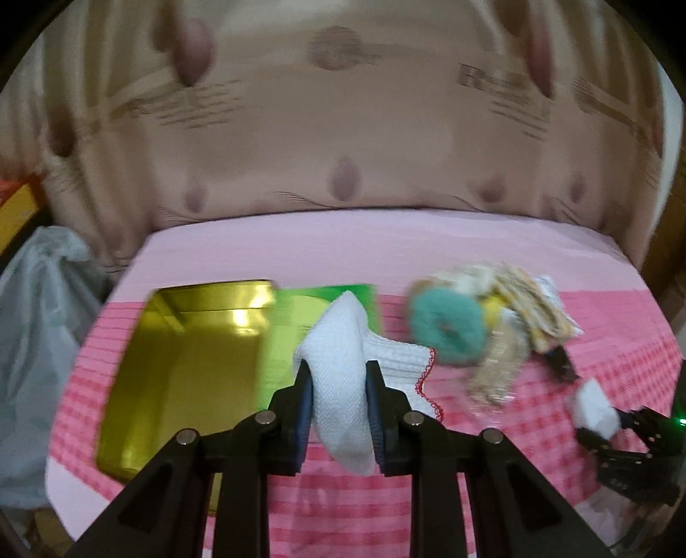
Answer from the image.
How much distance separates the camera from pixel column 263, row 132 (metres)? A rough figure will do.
0.35 m
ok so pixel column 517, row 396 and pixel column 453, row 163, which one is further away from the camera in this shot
pixel column 453, row 163
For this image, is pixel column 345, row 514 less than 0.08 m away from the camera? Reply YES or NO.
NO
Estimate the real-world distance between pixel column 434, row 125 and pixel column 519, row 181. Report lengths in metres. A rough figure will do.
0.19 m
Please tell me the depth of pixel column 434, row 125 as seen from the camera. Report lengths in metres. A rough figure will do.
0.34 m
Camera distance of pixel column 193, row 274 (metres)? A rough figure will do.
0.36 m
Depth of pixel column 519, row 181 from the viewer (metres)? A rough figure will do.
0.37 m
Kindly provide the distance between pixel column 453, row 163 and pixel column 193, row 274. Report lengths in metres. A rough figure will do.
0.46 m
